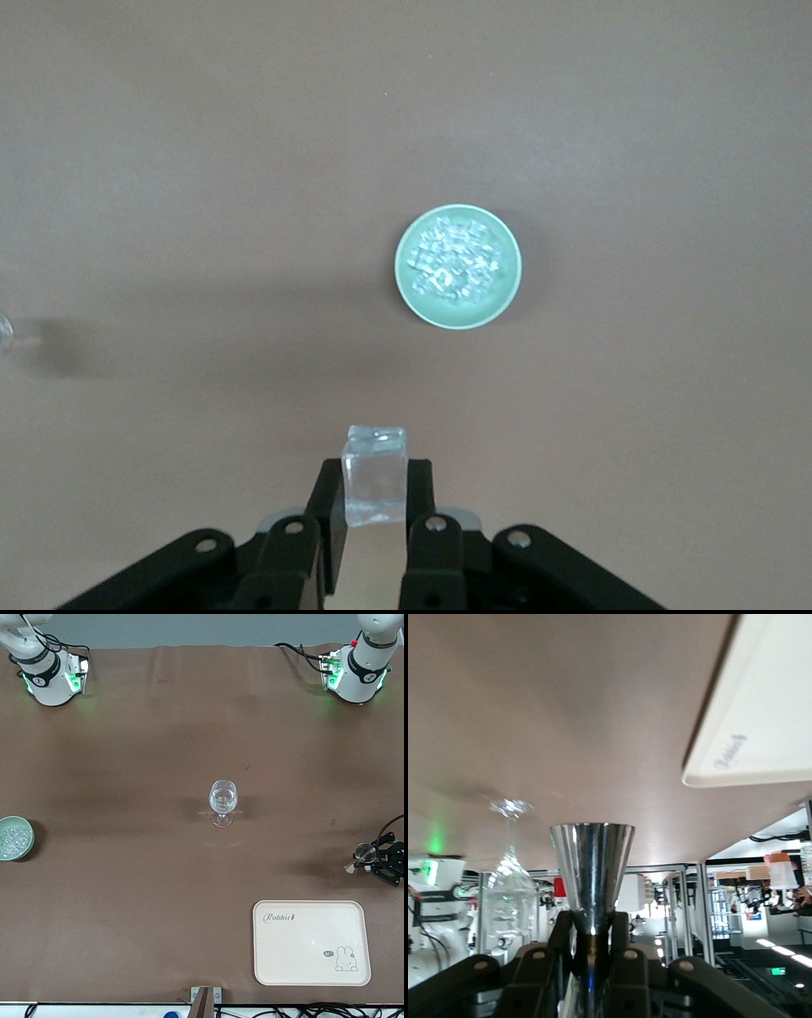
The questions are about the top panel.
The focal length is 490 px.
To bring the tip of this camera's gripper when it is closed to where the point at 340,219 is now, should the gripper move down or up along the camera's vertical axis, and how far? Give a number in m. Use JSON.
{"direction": "up", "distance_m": 0.163}

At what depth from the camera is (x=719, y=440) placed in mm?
598

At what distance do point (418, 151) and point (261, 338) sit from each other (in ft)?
0.973

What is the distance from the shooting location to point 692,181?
54.1cm

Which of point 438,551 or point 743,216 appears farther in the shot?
point 743,216

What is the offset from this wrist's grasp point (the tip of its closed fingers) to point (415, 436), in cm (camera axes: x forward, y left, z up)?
(46.5, -1.9, -10.6)

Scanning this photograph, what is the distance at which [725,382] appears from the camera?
58.3cm

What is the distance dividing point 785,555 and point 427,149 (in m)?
0.679

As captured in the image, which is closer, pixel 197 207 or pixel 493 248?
pixel 493 248

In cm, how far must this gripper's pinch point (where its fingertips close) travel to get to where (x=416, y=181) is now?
45.1

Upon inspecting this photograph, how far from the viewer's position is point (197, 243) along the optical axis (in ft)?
1.973

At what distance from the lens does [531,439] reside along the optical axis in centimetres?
61.7

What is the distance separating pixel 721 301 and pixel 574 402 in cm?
20.5

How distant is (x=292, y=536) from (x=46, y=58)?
69.7 cm

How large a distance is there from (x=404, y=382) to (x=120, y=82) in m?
0.489

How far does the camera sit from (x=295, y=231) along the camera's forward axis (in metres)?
0.589

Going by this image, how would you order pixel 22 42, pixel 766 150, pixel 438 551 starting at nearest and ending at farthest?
pixel 438 551 < pixel 766 150 < pixel 22 42

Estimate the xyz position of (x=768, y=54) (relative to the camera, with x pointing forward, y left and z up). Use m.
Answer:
(0.511, -0.377, 0.264)

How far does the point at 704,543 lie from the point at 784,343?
0.274 m

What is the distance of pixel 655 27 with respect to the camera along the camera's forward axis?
51.4cm

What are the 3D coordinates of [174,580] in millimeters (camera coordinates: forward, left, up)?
(97, 47, -55)

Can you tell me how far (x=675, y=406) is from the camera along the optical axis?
0.594 meters

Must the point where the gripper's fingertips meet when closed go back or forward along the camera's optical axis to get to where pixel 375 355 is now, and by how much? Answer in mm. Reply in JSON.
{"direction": "forward", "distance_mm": 448}

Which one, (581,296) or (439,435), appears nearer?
(581,296)

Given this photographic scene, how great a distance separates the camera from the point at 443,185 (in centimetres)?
56.4

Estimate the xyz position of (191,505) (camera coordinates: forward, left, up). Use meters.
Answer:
(0.678, 0.302, -0.275)

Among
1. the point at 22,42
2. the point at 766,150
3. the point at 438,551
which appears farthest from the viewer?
the point at 22,42
